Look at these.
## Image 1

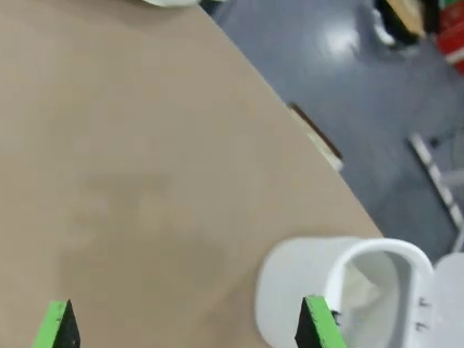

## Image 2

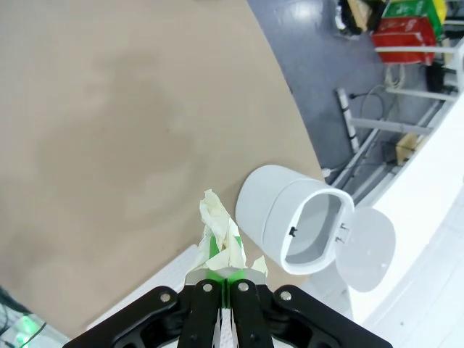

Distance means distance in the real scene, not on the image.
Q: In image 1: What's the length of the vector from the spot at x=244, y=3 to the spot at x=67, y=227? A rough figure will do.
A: 136 cm
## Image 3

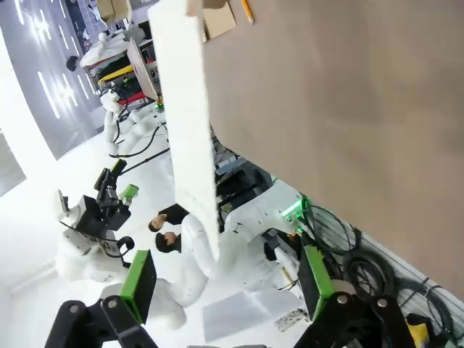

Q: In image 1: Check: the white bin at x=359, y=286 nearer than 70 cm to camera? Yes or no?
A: yes
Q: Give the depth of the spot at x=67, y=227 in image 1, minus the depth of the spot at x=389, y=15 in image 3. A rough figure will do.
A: 19 cm
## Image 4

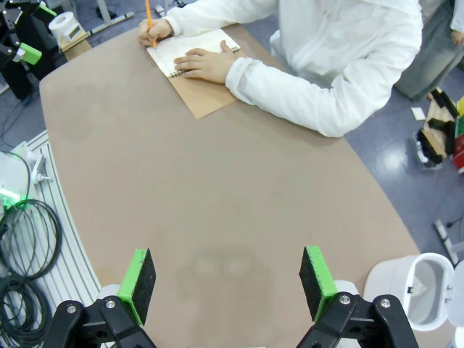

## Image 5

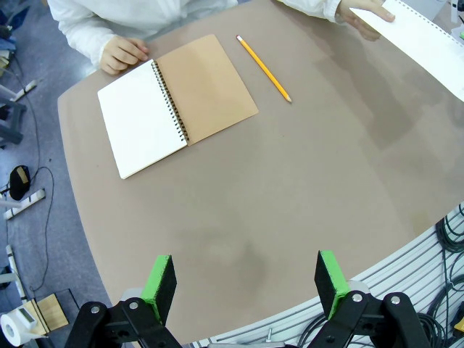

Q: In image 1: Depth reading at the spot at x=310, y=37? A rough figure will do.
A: 157 cm
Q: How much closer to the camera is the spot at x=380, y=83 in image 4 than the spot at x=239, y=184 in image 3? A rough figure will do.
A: 321 cm
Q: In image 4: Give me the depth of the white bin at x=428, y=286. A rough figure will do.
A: 38 cm
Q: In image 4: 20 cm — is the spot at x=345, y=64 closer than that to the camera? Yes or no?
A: no
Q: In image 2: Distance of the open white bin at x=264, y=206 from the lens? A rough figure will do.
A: 36 cm
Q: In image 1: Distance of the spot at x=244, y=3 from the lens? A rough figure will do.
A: 149 cm
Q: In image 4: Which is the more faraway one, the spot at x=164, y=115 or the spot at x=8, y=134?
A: the spot at x=8, y=134
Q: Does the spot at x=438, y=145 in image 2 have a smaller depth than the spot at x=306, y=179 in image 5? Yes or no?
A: no
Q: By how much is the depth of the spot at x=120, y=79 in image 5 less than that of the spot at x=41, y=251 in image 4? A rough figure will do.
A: 8 cm
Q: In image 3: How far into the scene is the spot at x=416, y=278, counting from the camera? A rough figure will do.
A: 47 cm
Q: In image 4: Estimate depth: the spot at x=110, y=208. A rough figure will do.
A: 48 cm
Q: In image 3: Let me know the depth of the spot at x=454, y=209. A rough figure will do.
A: 19 cm
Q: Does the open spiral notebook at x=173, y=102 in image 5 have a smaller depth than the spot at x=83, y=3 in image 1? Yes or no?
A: no
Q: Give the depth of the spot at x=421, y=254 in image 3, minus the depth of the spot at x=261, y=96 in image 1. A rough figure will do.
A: -19 cm
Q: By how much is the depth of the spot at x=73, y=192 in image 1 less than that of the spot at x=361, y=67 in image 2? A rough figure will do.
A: 130 cm
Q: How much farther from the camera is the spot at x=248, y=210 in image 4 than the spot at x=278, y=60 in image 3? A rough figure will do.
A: 13 cm
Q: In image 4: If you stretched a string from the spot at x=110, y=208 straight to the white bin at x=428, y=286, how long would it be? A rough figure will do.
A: 65 cm
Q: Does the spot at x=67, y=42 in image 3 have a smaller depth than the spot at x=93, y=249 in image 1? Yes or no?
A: no
